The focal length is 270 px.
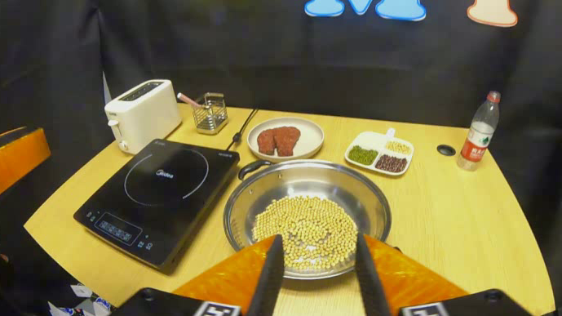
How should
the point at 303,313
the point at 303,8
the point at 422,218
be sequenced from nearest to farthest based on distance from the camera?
the point at 303,313 → the point at 422,218 → the point at 303,8

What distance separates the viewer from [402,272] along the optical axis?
102 millimetres

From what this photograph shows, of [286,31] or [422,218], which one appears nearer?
[422,218]

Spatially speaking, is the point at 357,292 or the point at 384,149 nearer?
the point at 357,292

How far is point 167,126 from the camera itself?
76.6 cm

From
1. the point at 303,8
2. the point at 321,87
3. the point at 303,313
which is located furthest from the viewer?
the point at 321,87

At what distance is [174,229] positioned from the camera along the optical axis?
41.6 centimetres

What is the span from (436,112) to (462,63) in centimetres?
20.1

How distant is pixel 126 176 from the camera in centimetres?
53.0

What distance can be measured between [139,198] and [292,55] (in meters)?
0.62

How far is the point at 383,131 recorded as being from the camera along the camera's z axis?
0.73 meters

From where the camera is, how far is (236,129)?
0.80m

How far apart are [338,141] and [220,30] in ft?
1.82

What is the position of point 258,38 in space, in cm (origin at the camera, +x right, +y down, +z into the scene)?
(-8.0, -41.3, 73.3)

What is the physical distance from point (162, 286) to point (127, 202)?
7.84 inches

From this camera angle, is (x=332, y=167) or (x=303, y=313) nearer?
(x=303, y=313)

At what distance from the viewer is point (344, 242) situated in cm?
42.0

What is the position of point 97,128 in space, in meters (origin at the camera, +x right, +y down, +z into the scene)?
(-0.811, -0.112, 0.931)

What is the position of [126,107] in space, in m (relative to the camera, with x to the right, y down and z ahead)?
(-0.418, -0.136, 0.601)

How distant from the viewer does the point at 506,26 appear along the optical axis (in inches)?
17.64

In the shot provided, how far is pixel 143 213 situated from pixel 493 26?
1.02 metres

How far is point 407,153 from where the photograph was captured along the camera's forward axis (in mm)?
610

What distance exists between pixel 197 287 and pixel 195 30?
2.956ft
